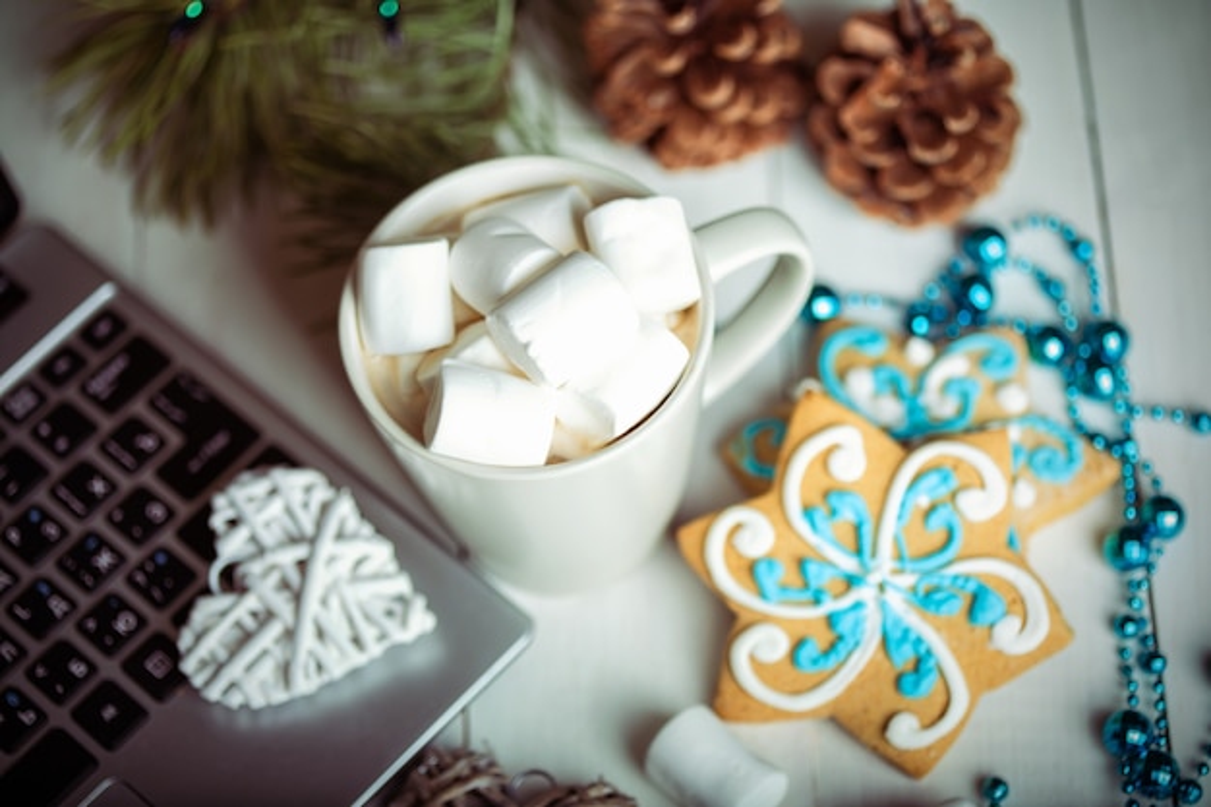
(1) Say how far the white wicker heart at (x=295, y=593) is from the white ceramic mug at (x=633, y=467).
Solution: Straight line: 0.097 metres.
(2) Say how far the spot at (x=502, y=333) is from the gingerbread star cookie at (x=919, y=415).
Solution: Straight line: 0.152 metres.
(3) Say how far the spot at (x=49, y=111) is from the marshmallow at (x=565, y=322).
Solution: Straight line: 0.242 metres.
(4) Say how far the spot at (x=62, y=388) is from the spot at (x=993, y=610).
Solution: Straight line: 0.260 metres.
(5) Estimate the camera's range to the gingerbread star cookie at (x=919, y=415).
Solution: 0.520 metres from the camera.
